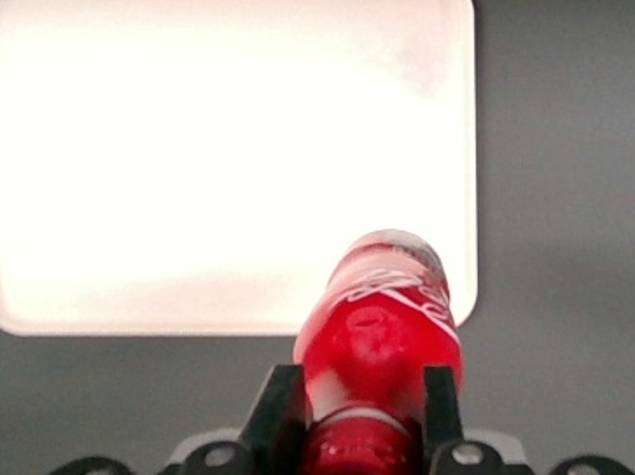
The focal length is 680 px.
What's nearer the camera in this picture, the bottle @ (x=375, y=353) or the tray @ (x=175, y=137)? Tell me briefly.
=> The bottle is closer.
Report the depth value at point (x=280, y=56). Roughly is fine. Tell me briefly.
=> About 49 centimetres.
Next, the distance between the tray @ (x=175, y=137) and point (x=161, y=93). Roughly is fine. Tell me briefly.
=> Looks like 3 centimetres.
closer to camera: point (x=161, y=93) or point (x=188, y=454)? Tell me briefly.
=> Point (x=188, y=454), by the look of it.
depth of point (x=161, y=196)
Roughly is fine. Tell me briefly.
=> Close to 52 centimetres.
